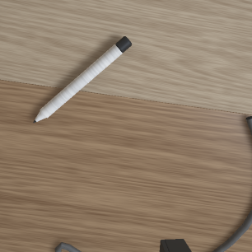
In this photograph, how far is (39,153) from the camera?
0.265 meters

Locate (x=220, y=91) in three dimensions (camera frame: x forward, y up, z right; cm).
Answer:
(26.5, 2.9, 7.7)

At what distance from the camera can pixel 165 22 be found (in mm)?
244

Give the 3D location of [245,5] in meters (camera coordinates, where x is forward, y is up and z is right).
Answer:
(0.246, 0.093, 0.090)

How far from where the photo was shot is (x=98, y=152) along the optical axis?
26.9cm

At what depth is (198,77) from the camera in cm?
26.0

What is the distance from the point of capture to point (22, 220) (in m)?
0.283

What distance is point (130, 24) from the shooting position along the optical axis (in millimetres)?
242

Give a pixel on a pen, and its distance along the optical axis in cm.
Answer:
(84, 78), 23.9 cm

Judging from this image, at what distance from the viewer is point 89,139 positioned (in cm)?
26.5

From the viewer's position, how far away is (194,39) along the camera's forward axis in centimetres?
25.0
